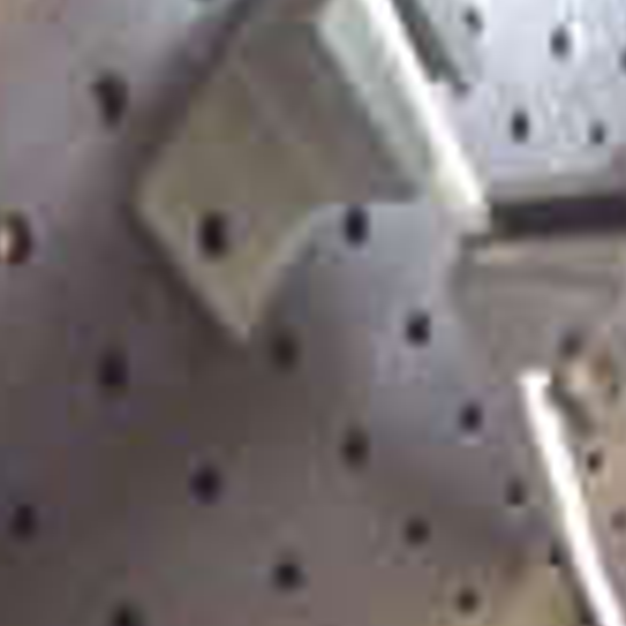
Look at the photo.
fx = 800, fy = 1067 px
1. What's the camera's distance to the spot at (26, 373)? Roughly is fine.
About 12 cm from the camera.
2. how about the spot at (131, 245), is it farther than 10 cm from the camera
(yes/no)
Yes
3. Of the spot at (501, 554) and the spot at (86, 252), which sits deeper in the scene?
The spot at (501, 554) lies farther out.
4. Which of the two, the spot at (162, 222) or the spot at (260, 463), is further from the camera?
The spot at (260, 463), it's more distant.
